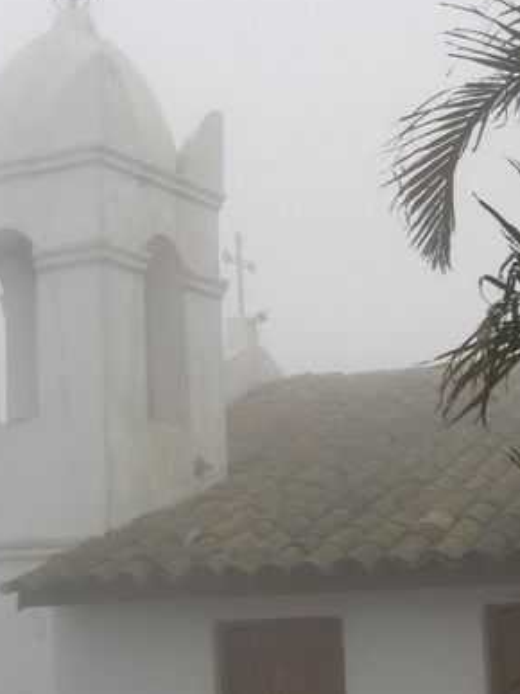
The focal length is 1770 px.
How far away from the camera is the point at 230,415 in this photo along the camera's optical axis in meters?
16.6

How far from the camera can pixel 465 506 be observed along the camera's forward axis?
11.6m

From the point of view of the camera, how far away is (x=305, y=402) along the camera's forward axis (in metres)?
16.2

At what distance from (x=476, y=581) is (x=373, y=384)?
17.5 ft

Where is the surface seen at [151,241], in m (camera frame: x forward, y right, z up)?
(14.53, -0.88, 0.86)

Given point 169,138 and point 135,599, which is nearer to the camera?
point 135,599

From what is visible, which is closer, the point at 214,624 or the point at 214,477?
the point at 214,624

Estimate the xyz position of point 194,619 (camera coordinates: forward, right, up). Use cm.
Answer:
(1227, -46, -189)

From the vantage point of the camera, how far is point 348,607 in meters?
11.7

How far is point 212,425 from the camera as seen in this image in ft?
48.1

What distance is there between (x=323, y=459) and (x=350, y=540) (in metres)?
2.46

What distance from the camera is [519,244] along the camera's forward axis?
13.1 ft

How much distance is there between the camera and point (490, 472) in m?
12.4

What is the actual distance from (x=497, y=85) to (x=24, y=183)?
832 cm

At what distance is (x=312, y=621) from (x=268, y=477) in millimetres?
2178

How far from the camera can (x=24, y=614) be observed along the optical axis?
13600mm

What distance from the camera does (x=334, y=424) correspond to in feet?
49.4

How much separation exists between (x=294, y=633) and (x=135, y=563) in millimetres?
1197

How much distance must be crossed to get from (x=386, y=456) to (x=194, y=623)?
2.20 meters

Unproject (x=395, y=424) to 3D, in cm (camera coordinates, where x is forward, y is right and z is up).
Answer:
(1448, 111, -63)
